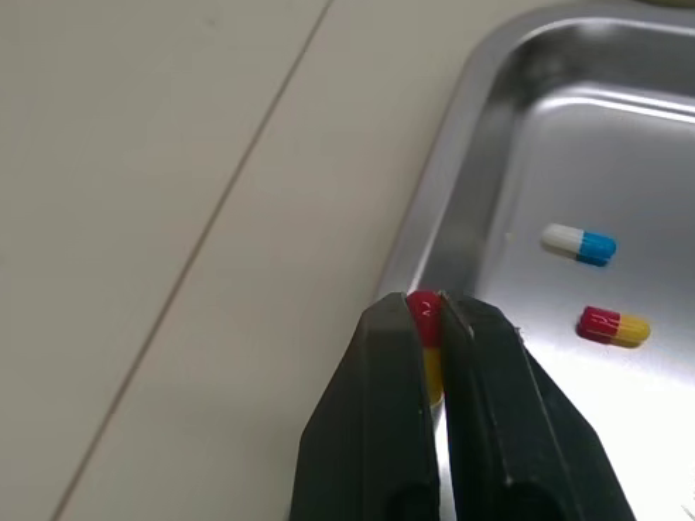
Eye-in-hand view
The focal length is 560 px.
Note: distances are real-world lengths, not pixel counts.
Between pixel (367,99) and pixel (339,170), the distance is 1.5 inches.
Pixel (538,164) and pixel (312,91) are 3.9 inches apart.
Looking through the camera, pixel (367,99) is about 8.9 inches away.
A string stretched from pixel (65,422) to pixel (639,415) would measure 6.7 inches.
